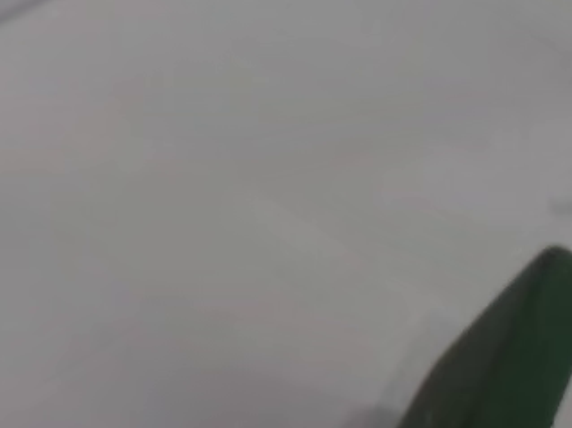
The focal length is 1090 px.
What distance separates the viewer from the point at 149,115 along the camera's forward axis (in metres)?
0.407

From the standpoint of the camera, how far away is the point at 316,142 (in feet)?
1.358

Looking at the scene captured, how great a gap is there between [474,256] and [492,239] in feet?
0.044

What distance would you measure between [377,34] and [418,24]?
2.4cm

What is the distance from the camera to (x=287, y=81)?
439 mm

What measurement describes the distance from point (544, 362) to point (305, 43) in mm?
244

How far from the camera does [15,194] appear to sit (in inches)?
14.25

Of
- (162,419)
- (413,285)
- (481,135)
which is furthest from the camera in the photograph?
(481,135)

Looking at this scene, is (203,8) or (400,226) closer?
(400,226)

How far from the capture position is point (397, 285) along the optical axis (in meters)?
0.363

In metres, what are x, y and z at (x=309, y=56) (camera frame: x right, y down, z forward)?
(0.009, -0.065, 0.455)

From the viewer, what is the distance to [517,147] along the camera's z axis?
17.10 inches

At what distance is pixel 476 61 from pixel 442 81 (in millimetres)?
25

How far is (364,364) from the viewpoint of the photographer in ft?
1.098

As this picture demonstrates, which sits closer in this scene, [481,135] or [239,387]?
[239,387]

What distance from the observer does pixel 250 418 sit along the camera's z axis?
0.311 metres

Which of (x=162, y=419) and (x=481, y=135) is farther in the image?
(x=481, y=135)

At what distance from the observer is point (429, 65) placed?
467 millimetres

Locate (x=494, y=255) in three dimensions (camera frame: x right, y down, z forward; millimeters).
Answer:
(72, 15, 384)

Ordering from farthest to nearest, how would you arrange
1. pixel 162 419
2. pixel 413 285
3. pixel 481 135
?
1. pixel 481 135
2. pixel 413 285
3. pixel 162 419

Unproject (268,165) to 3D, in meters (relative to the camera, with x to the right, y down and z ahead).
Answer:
(-0.007, -0.018, 0.398)

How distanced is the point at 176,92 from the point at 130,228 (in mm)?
80
